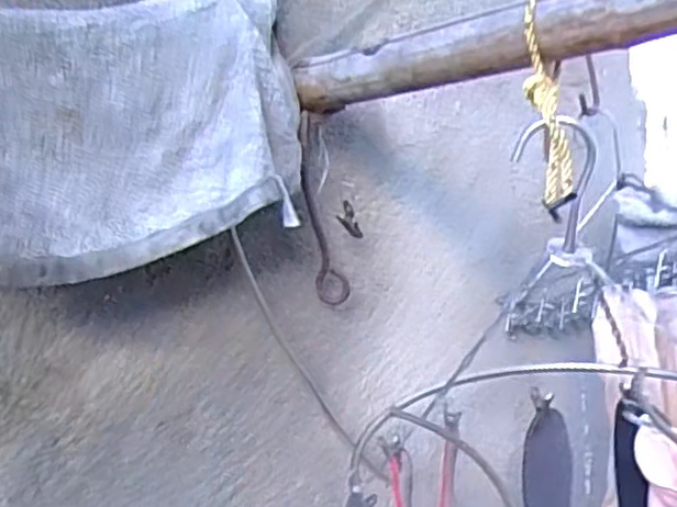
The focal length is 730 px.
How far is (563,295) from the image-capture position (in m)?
0.880

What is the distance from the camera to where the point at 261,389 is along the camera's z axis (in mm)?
647

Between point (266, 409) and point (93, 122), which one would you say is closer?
point (93, 122)

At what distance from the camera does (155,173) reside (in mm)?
525

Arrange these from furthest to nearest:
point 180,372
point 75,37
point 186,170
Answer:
point 180,372, point 186,170, point 75,37

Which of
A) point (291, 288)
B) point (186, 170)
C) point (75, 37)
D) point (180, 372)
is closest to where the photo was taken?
point (75, 37)

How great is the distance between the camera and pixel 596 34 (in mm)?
458

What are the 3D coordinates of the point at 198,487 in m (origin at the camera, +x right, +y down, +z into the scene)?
(-0.120, 0.201, 0.607)

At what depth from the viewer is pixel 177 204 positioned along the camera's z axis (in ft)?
1.746

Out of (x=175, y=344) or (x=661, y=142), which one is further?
(x=661, y=142)

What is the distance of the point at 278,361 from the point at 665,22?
0.399m

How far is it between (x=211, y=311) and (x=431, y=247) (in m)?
0.282

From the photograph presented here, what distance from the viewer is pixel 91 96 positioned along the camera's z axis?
497mm

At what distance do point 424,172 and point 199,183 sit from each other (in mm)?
316

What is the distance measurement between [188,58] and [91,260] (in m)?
0.181

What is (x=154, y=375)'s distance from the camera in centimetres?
58.2

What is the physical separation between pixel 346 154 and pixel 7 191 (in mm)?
356

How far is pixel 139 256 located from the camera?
0.502 meters

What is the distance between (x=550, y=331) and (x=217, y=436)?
461mm

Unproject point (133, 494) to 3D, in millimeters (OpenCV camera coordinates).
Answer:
(-166, 196, 570)

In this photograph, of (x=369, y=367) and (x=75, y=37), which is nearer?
(x=75, y=37)

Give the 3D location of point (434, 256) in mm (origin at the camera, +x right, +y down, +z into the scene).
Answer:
(103, 4, 804)

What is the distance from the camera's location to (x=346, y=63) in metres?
0.601
